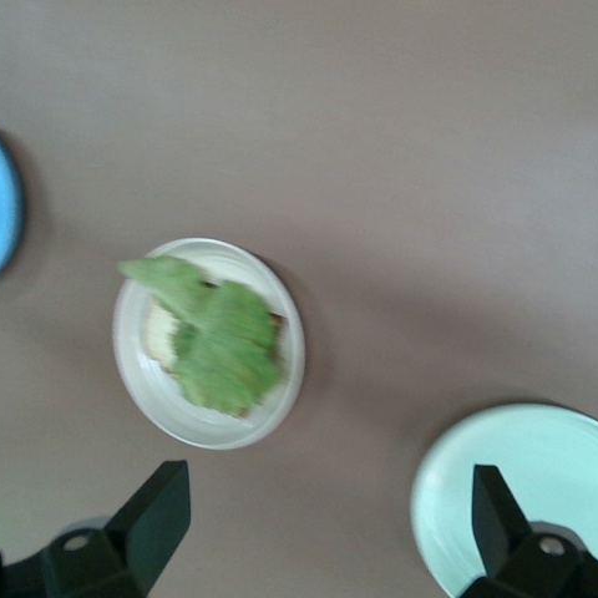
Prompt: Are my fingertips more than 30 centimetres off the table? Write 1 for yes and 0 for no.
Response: 0

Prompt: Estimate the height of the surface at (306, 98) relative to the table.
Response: 0.0 centimetres

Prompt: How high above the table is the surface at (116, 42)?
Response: 0.0 centimetres

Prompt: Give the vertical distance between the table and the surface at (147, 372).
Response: 1.7 centimetres

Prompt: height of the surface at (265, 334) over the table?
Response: 1.5 centimetres

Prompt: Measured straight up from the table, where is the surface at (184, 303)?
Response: 2.8 centimetres

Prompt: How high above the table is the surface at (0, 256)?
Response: 1.9 centimetres

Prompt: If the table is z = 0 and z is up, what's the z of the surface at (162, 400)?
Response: 1.7 centimetres

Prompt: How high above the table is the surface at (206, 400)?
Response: 3.8 centimetres

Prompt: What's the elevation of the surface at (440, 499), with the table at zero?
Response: 1.7 centimetres

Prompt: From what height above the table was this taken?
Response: 40.8 centimetres

